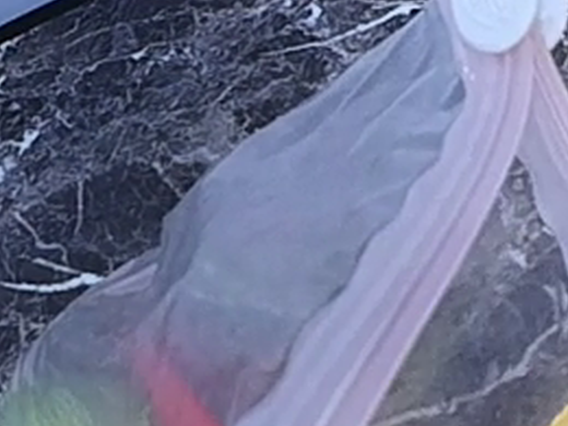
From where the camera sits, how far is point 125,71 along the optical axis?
0.479 meters

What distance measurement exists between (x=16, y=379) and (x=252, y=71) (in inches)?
9.80

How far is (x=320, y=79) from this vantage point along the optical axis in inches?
19.32

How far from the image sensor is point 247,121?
1.531 ft

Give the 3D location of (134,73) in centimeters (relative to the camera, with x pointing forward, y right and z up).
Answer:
(47.8, -9.7, 9.2)

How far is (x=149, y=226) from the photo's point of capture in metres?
0.422

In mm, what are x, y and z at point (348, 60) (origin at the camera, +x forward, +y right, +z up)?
(501, 44, 103)

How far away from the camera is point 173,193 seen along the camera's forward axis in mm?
435

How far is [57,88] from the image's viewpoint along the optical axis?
0.467 meters

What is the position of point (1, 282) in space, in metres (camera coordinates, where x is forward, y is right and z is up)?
(0.394, -0.156, -0.038)

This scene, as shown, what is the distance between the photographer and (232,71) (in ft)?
1.597

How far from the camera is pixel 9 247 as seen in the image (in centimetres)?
40.5

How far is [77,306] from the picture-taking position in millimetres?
373
